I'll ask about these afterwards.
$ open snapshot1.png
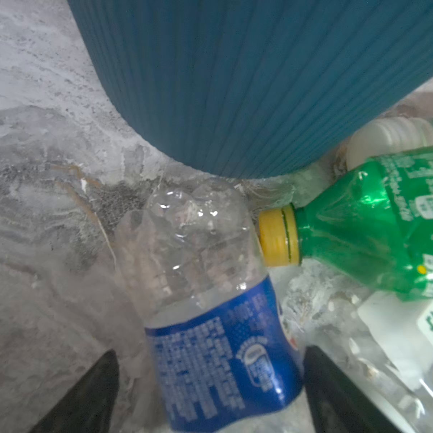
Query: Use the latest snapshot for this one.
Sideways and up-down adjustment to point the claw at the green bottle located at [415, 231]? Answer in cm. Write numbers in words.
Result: nine centimetres to the right, four centimetres up
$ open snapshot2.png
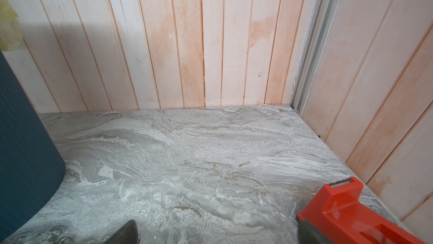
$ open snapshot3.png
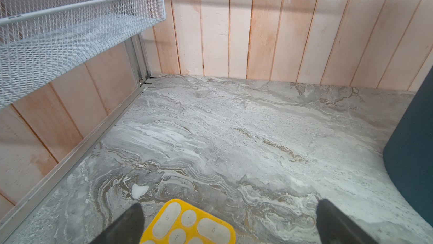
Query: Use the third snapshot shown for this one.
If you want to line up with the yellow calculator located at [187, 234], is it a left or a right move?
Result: left
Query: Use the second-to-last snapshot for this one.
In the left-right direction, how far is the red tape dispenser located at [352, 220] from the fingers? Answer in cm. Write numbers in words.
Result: fourteen centimetres to the right
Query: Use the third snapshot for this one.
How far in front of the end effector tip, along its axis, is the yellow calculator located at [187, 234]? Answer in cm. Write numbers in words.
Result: four centimetres
